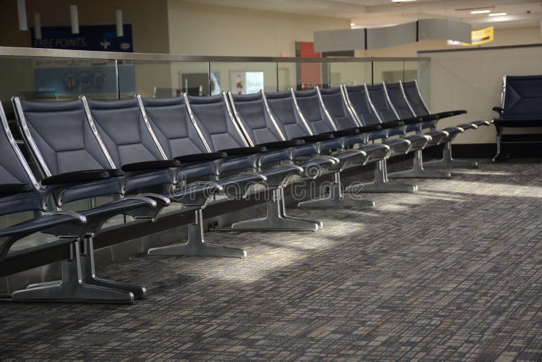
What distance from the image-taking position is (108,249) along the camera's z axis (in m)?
4.42

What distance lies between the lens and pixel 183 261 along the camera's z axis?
4.39 metres

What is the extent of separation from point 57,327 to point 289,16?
46.1ft

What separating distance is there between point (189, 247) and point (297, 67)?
2.87m

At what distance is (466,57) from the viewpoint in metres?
9.38

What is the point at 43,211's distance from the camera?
3.59 m

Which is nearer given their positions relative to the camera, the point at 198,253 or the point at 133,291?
the point at 133,291

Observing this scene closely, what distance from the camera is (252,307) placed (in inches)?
132

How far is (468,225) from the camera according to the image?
16.9ft

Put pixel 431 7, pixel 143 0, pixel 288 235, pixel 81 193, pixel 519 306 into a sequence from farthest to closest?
1. pixel 431 7
2. pixel 143 0
3. pixel 288 235
4. pixel 81 193
5. pixel 519 306

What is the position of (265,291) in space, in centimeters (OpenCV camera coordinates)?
(-2, 52, 362)

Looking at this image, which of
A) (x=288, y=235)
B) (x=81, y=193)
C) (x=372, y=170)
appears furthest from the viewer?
(x=372, y=170)

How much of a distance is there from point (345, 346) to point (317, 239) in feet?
6.84

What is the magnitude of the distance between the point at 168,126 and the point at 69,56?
74cm

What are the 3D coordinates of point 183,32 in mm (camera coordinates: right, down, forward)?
(-1478, -2524, 13102)

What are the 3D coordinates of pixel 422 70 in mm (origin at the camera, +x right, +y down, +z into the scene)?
(1837, -1344, 9367)

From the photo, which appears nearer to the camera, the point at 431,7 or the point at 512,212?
the point at 512,212

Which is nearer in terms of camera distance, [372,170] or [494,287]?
[494,287]

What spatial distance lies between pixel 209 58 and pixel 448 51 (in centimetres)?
478

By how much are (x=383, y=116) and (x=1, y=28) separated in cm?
875

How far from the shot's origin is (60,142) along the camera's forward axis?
12.7 feet

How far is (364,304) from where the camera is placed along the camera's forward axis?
3350 millimetres

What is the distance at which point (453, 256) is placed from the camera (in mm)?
4219
